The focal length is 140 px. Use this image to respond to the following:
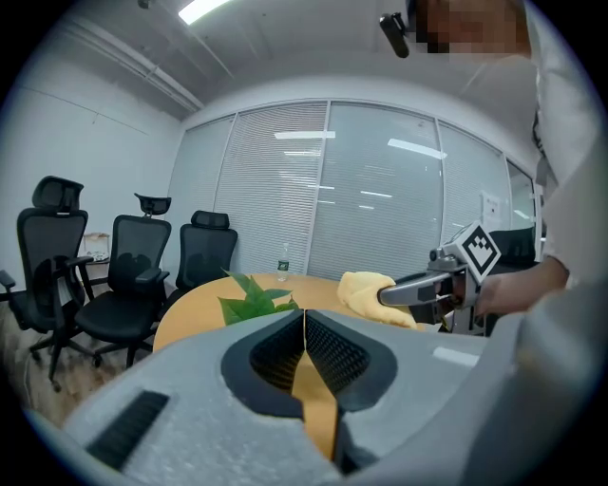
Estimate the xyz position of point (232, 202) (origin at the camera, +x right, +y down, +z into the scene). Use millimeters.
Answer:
(-760, -394, 1368)

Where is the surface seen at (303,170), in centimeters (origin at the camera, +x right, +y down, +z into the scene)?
(-1.8, -62.9, 120.6)

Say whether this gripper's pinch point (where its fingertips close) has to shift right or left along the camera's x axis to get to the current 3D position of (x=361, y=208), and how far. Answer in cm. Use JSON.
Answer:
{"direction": "right", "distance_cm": 44.8}

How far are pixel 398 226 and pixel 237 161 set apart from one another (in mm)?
1702

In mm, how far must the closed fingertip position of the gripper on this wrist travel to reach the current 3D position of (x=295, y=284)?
764

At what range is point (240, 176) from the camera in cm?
134.5

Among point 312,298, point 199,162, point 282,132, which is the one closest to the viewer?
point 312,298

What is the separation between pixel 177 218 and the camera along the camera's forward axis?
1584 millimetres

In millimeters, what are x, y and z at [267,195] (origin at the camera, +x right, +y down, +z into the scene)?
(-356, -426, 1282)

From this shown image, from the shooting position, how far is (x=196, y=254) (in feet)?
3.598

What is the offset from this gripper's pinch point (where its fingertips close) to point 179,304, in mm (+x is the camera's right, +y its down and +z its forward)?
(-460, 175, 278)

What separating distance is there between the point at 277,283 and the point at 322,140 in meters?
1.276

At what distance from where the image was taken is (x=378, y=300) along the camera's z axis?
7.39 inches

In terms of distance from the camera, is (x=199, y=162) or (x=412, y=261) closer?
(x=412, y=261)

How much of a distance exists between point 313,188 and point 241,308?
3.733 feet

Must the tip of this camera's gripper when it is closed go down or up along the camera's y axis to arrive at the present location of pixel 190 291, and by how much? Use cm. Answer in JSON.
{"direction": "down", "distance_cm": 16.3}

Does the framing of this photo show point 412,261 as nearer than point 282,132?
Yes

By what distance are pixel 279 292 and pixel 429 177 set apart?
1491 millimetres

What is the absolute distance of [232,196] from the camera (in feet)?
4.488

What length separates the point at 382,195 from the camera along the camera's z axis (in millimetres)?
1070

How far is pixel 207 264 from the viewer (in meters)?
1.131

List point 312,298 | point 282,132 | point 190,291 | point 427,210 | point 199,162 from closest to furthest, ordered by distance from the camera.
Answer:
point 190,291, point 312,298, point 427,210, point 282,132, point 199,162

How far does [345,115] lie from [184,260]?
6.628 ft

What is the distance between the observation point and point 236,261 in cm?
136.7

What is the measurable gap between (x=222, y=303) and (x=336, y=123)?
62.65 inches

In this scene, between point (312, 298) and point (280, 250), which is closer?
point (312, 298)

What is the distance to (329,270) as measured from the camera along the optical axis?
1.171m
